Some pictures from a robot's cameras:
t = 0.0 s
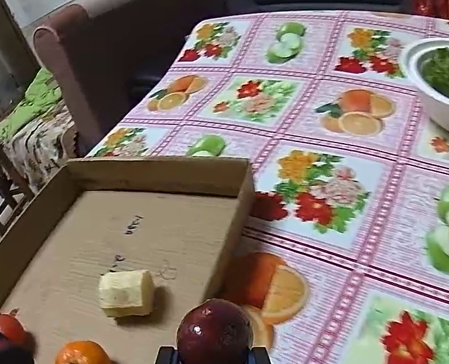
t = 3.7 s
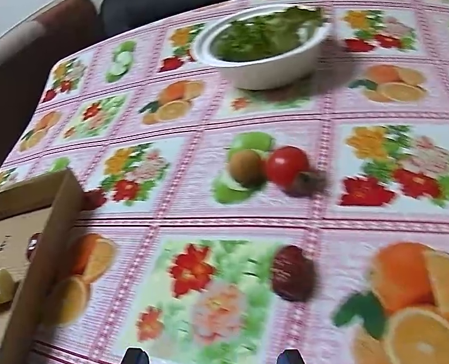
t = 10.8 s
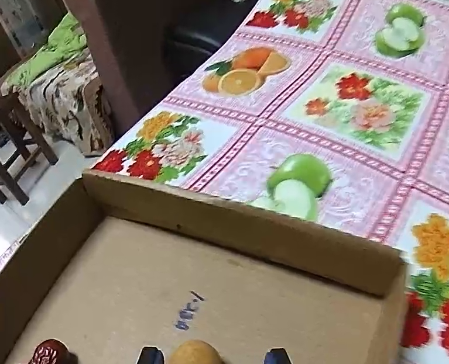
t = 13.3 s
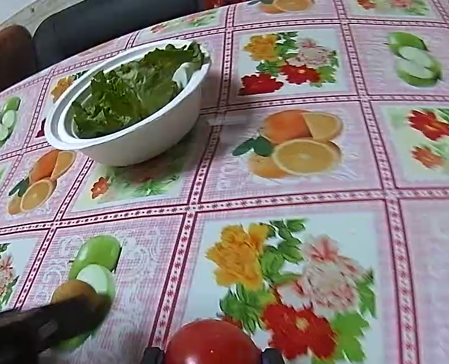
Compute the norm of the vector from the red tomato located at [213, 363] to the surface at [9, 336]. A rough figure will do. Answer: 6 cm
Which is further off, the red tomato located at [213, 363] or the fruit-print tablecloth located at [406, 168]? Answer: the fruit-print tablecloth
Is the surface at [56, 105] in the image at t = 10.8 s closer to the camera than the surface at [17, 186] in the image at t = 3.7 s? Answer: no
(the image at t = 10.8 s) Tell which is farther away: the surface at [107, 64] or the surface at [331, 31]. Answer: the surface at [107, 64]
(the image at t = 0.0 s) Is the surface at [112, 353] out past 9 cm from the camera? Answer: yes
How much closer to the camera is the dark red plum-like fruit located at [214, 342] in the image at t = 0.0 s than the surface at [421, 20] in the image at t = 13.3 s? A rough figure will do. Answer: 22 cm
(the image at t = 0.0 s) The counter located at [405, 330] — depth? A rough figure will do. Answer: 18 cm
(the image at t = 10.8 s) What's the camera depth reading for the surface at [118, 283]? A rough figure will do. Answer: 20 cm
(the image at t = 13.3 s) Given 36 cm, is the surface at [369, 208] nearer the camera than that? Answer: yes
